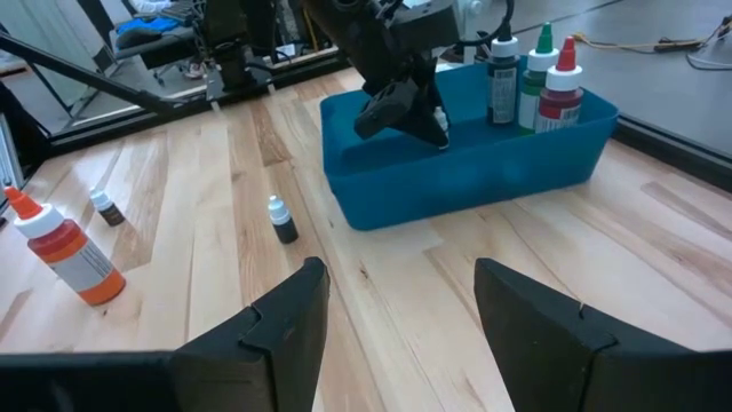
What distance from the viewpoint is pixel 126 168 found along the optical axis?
561mm

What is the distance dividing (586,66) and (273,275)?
125.50 inches

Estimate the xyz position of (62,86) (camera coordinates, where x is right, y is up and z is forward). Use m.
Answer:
(-3.014, 1.206, 3.629)

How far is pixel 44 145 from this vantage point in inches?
25.54

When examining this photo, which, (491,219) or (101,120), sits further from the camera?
(101,120)

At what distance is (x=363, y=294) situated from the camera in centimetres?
29.2

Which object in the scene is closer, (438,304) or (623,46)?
(438,304)

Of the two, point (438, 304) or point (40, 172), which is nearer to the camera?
point (438, 304)

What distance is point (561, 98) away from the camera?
0.317m

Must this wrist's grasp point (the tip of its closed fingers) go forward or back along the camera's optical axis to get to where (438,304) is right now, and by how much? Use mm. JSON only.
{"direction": "forward", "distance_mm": 163}

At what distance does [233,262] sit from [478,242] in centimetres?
22.3

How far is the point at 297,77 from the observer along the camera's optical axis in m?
0.729

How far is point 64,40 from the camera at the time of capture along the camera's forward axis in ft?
12.444

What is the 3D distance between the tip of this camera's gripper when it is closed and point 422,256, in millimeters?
207

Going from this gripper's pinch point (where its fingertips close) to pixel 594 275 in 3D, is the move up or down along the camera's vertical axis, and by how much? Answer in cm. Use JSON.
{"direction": "down", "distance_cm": 3.0}

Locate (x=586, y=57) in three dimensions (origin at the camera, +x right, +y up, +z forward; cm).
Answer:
(172.4, 118.1, 288.4)

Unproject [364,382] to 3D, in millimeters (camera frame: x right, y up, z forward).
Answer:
(-2, -112, 237)

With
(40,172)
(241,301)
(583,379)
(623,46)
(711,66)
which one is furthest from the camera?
(623,46)

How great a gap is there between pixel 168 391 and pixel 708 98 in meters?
2.911

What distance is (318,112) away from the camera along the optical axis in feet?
1.944

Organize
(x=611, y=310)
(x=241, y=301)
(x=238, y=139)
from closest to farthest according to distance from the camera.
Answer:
(x=611, y=310) → (x=241, y=301) → (x=238, y=139)

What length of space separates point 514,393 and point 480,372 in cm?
16.0

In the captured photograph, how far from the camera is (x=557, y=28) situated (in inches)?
135.00

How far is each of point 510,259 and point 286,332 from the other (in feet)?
0.854

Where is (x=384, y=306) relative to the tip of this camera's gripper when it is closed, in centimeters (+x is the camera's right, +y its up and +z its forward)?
(0.3, -5.5, 17.0)

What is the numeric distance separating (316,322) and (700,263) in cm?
30.2

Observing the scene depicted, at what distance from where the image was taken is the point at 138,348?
0.289 metres
